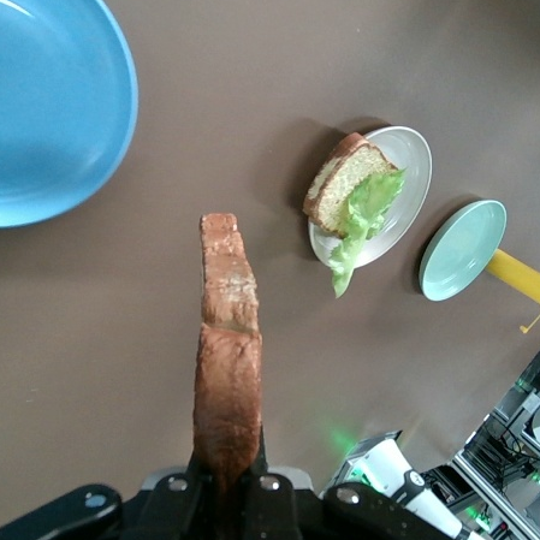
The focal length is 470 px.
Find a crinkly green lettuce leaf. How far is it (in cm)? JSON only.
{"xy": [373, 196], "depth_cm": 54.9}
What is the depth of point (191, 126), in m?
0.428
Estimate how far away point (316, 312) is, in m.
0.700
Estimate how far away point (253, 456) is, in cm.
13.0
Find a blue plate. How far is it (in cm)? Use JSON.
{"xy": [467, 241], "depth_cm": 81.7}
